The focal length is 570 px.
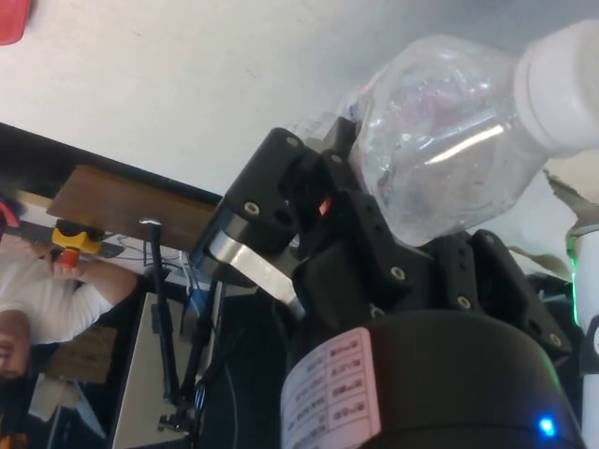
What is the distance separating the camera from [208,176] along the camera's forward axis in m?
0.675

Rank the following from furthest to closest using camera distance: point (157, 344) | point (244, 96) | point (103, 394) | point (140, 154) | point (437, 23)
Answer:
point (103, 394) → point (157, 344) → point (140, 154) → point (244, 96) → point (437, 23)

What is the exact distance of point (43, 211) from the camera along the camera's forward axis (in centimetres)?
126.2

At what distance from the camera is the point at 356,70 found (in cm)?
40.6

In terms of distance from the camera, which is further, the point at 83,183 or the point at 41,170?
the point at 41,170

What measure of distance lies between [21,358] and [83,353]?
64.68 inches

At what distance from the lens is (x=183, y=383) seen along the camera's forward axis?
109.9 centimetres

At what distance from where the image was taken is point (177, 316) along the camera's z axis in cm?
173.6

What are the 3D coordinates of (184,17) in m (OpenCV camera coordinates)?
(-0.077, -0.145, 0.381)

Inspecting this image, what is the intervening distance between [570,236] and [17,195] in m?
1.034

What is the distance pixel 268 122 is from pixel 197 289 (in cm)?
129.3

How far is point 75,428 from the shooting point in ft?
12.832

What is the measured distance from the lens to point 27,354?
69.46 inches

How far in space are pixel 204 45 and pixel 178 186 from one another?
20.16 inches

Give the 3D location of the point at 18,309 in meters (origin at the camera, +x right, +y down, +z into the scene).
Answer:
(-0.883, 0.233, 1.793)

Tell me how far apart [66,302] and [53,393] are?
1.580 m

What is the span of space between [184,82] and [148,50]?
0.143 feet

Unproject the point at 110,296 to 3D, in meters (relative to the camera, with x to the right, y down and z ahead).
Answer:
(-0.617, 0.202, 1.854)

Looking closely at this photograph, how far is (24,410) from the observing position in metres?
3.094

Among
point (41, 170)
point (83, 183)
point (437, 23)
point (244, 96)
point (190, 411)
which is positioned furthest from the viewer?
point (190, 411)

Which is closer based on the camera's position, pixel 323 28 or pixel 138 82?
pixel 323 28

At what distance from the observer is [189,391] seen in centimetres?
108.5

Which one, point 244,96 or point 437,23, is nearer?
point 437,23
